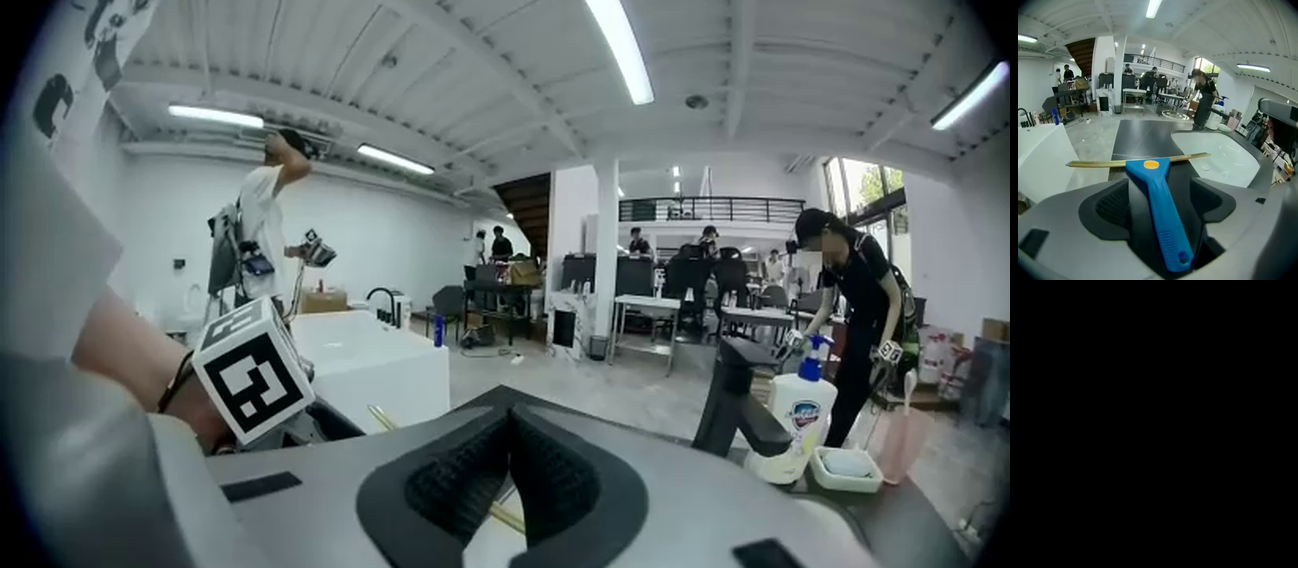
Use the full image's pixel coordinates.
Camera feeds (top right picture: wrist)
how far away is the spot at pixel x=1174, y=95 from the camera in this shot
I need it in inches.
Approximately 116.6 inches.
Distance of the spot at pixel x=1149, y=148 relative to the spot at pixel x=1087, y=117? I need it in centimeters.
I get 304.4 centimeters.
